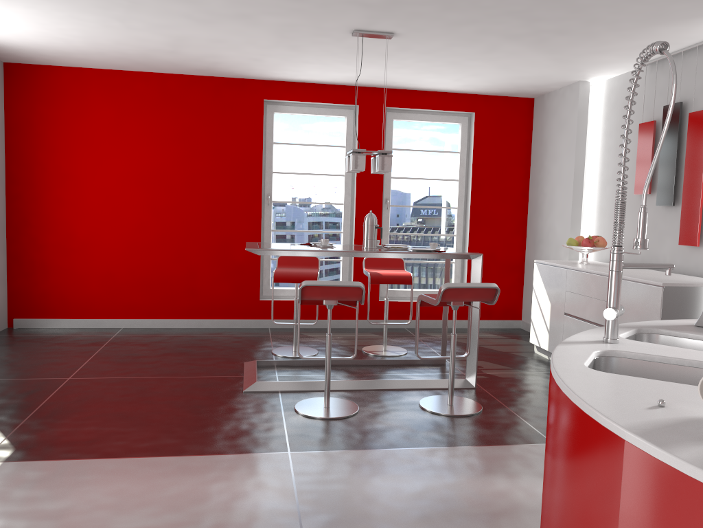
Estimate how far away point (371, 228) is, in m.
4.595
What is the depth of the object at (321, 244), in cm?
487.3
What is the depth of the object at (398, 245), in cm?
498.1
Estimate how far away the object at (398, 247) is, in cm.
468.4
